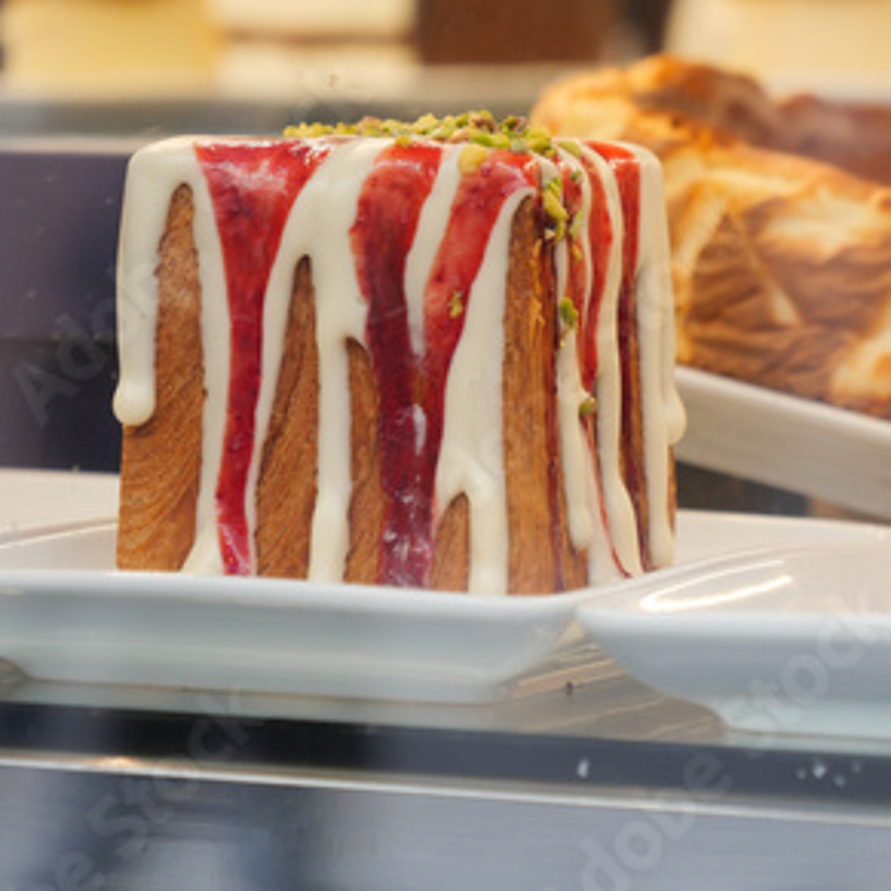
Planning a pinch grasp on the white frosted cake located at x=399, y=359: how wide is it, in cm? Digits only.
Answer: 9.4
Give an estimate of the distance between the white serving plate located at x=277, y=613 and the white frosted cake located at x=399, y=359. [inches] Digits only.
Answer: 2.5
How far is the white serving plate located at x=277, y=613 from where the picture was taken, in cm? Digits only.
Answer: 49.8
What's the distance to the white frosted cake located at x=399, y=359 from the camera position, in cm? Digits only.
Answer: 54.5
